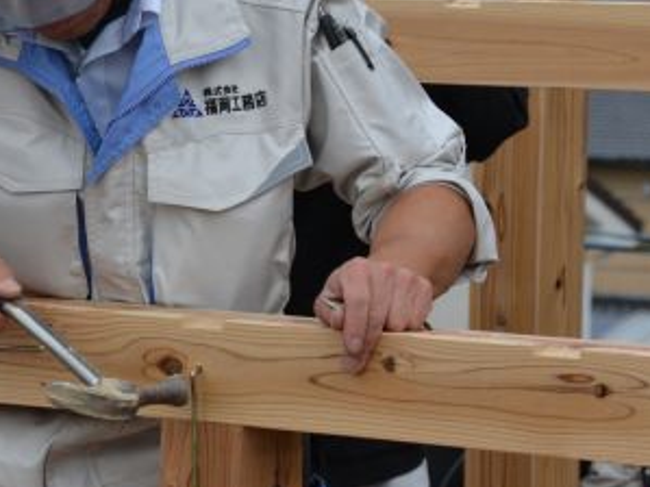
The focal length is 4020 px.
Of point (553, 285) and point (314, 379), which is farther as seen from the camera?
point (553, 285)

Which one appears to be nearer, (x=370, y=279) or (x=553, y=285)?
(x=370, y=279)

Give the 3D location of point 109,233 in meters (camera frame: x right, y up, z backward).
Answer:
(-0.28, 0.01, -5.19)

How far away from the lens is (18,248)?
523cm

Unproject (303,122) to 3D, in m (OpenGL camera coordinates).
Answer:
(-0.03, 0.16, -5.30)

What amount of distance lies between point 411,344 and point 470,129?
9.82ft

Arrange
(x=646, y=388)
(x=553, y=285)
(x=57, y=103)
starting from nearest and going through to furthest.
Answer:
1. (x=646, y=388)
2. (x=57, y=103)
3. (x=553, y=285)

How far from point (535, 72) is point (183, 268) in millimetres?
2303

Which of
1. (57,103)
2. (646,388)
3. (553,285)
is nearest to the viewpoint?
(646,388)

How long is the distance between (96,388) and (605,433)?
0.57m

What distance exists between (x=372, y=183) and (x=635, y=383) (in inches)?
38.6

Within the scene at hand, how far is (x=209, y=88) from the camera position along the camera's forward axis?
5219 millimetres

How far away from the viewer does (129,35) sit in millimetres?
5196

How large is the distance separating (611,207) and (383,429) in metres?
52.9

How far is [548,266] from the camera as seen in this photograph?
8615mm

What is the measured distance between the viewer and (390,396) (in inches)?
181

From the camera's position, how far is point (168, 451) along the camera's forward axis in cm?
476

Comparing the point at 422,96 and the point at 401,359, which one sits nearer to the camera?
the point at 401,359

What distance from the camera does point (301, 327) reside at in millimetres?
4649

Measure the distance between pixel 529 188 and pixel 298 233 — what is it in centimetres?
183

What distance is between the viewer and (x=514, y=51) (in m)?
7.42

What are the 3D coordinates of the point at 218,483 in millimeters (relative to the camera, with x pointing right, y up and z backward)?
(-126, -283, -4745)

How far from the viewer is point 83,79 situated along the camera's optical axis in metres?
5.21
